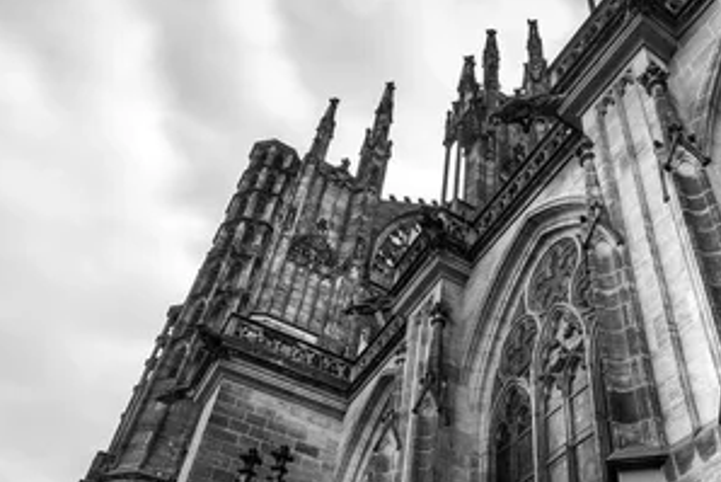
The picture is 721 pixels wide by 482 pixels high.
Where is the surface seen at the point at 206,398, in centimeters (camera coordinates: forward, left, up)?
(1380, 287, -308)

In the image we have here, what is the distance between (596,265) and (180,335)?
13.4m

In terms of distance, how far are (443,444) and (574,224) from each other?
3233 millimetres

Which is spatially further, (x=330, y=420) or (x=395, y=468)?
(x=330, y=420)

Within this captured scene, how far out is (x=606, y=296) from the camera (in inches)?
223

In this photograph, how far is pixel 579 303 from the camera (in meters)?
7.66

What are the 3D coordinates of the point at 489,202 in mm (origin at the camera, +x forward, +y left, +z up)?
(10760, -2067, 612)

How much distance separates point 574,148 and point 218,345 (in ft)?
26.1

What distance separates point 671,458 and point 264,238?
1525 cm

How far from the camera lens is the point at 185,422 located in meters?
14.8

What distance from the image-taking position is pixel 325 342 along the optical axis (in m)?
15.9

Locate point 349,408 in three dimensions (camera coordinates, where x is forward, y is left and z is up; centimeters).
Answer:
(1343, 19, -329)

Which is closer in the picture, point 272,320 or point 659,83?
point 659,83

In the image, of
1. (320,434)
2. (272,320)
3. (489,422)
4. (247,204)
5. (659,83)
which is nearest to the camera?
(659,83)

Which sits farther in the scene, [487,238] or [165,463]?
[165,463]

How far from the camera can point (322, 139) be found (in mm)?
23605

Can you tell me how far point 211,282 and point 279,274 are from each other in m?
2.16

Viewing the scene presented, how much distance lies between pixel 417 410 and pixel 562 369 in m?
2.08

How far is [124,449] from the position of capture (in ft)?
48.1

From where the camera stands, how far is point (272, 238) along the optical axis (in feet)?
62.2

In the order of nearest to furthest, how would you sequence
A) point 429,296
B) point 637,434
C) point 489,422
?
point 637,434 → point 489,422 → point 429,296

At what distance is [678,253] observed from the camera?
5.16m

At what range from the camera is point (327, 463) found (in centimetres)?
1267
